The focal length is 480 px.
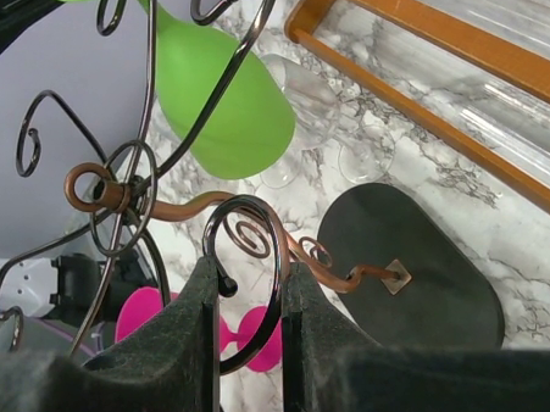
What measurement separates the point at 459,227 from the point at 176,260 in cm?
40.6

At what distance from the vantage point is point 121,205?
22.1 centimetres

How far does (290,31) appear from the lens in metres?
0.61

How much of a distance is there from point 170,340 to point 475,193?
1.358 feet

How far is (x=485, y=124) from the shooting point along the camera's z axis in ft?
1.48

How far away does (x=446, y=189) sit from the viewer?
0.46 metres

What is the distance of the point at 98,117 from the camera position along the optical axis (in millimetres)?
828

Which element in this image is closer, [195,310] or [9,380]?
[9,380]

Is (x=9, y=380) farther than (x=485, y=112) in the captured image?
No

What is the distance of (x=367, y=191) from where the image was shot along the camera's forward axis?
0.50 m

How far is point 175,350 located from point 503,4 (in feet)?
1.68

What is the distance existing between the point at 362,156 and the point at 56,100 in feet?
1.67

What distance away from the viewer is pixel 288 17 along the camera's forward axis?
60.9 centimetres

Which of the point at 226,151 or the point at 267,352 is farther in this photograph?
the point at 267,352

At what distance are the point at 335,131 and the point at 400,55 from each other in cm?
11.0

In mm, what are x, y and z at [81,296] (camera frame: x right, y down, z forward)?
(-251, 118, 621)

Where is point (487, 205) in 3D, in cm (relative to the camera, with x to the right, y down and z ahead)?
(19.3, -0.1, 43.3)

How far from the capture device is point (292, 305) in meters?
0.10

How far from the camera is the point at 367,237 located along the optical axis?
48.3 cm

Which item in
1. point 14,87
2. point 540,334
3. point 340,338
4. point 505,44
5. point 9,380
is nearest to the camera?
point 9,380

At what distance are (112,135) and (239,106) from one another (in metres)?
0.62

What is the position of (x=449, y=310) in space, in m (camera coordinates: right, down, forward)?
(0.152, 0.091, 0.416)

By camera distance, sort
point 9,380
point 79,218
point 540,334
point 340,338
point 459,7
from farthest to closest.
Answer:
1. point 79,218
2. point 459,7
3. point 540,334
4. point 340,338
5. point 9,380
